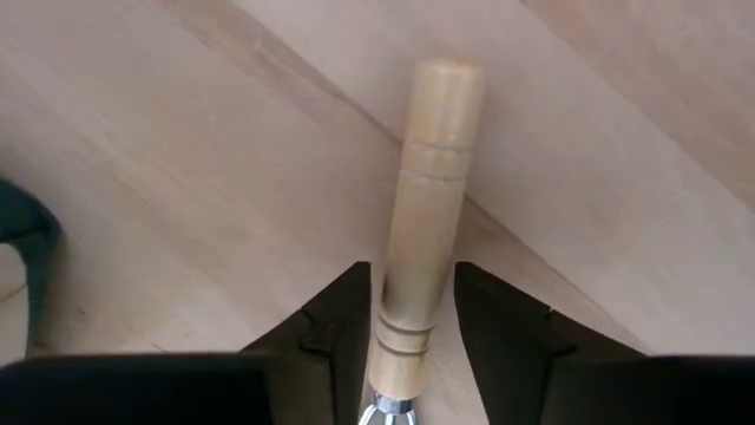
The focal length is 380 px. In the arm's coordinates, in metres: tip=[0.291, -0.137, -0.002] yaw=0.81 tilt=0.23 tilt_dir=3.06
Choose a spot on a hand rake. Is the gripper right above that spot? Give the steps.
Hand rake: pixel (427, 224)
Spot straight below the gripper: (415, 282)
Gap right in the picture ≈ 0.003 m
Gap up in the picture ≈ 0.018 m
Picture right, in the arm's axes = (cos(yaw), sin(yaw)) = (cos(0.81), sin(0.81)) = (0.689, 0.724)
Picture up, in the arm's axes = (-sin(yaw), cos(yaw)) = (-0.724, 0.689)
Move = gap right × picture right + gap up × picture up = 0.003 × (0.689, 0.724) + 0.018 × (-0.724, 0.689) = (-0.011, 0.015) m
New position = tip + move = (0.291, -0.137) + (-0.011, 0.015) = (0.280, -0.122) m
Distance to move = √((-0.011)² + 0.015²) = 0.019 m
Lined up (within 0.02 m)? 0.019 < 0.02, so yes
